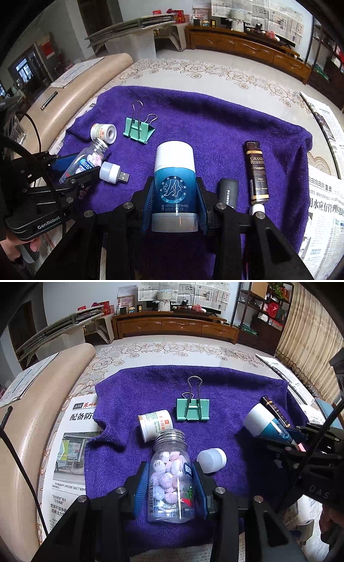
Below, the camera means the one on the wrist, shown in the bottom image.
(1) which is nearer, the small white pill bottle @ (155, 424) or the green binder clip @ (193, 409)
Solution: The small white pill bottle is in front.
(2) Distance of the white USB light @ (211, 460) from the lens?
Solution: About 112 millimetres.
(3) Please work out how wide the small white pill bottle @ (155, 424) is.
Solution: That'd be about 31 millimetres.
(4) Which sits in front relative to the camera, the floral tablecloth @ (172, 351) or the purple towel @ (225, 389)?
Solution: The purple towel is nearer the lens.
